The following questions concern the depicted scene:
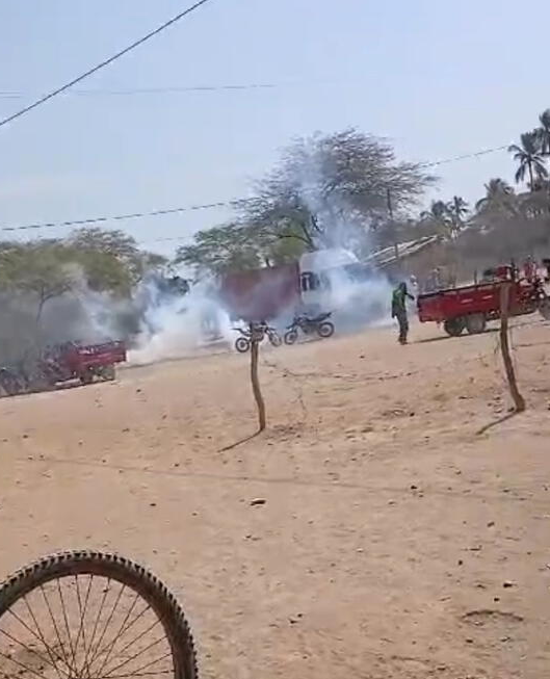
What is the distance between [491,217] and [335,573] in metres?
35.8

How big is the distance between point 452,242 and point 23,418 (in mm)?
26638

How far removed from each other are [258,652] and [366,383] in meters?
11.1

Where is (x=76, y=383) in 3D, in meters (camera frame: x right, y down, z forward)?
(-5.57, 1.22, 30.30)

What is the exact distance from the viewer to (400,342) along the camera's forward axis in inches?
965

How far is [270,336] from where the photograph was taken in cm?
3360

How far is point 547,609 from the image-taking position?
4542 mm

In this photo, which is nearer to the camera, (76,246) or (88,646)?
(88,646)

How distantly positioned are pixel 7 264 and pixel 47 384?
1155cm

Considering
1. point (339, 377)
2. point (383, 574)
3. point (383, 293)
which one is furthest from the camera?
point (383, 293)

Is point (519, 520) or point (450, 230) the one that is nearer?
point (519, 520)

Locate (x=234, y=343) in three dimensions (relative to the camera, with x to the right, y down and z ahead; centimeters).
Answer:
(-137, 14, 3658)

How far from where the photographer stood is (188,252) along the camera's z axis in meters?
51.5

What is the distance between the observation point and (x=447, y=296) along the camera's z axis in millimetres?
25405

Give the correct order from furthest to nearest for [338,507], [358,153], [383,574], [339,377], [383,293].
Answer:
[358,153]
[383,293]
[339,377]
[338,507]
[383,574]

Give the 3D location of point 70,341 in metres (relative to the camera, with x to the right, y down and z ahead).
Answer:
(-6.99, 0.07, 36.84)

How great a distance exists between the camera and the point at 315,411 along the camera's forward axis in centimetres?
1336

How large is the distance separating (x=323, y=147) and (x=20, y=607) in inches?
1801

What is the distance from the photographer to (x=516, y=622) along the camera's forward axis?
4.45 m

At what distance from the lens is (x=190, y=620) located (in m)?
4.93

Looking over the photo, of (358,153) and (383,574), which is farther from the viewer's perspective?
(358,153)

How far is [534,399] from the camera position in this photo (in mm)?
11020

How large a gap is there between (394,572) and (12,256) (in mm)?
37852
